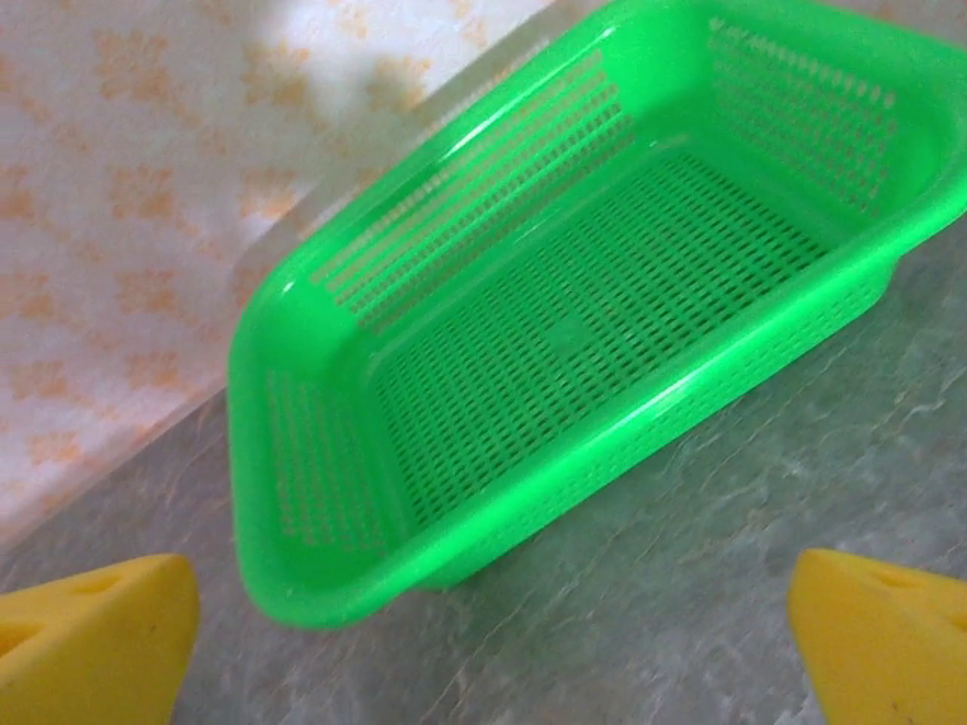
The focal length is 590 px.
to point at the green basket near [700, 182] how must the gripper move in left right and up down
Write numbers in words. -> Right by five inches and up by zero inches
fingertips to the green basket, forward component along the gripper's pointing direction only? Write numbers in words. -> Thirteen inches
